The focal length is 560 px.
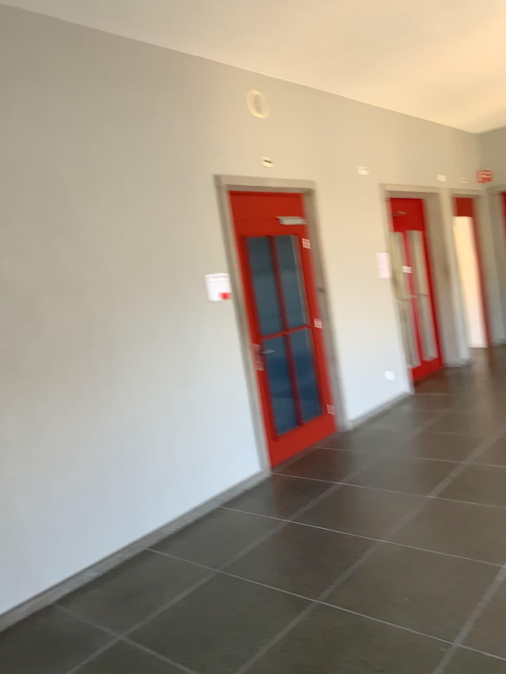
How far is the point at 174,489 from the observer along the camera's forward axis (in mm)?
3875

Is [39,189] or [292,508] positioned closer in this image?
[39,189]

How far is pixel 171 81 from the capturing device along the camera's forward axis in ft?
13.4

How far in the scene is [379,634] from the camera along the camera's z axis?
2443 mm

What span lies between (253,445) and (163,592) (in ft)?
5.46

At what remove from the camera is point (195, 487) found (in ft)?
13.2

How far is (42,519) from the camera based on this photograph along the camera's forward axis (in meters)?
3.15

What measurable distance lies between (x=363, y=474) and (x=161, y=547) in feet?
5.41

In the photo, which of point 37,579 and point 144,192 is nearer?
point 37,579

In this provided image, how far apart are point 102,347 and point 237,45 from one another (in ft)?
8.17

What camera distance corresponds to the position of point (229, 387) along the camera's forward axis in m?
4.37

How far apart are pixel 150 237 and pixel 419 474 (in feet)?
8.51

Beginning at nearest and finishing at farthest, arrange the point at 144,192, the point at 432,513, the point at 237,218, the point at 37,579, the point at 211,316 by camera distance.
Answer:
1. the point at 37,579
2. the point at 432,513
3. the point at 144,192
4. the point at 211,316
5. the point at 237,218

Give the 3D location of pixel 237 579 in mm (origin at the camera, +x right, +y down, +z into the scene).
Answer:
(-79, 1359, 3062)

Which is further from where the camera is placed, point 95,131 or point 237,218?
point 237,218

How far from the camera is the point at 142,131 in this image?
152 inches

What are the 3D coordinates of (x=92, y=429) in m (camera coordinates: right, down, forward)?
(-0.97, 0.61, 3.42)

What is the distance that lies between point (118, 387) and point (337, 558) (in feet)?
5.48

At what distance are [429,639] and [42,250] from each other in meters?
2.78

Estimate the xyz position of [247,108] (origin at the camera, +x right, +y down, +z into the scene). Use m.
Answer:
(-0.03, -1.86, 4.72)

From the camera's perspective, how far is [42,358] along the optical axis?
3.21 metres

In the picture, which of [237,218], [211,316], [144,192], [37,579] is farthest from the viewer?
[237,218]

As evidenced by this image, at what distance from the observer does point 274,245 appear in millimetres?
4953
